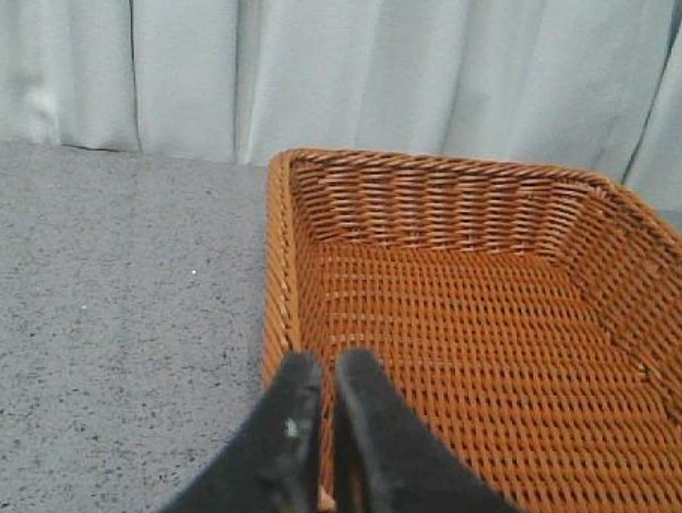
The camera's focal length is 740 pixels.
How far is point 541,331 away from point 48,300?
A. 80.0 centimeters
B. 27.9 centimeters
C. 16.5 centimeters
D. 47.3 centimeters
B.
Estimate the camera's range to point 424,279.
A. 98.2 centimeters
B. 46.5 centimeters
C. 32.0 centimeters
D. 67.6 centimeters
B.
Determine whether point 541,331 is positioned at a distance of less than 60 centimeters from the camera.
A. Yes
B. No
A.
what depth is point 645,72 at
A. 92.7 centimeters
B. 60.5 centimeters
B.
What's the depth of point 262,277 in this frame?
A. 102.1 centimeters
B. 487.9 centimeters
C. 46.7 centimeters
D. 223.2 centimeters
C.
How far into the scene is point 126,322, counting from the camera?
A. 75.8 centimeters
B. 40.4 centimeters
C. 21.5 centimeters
B.
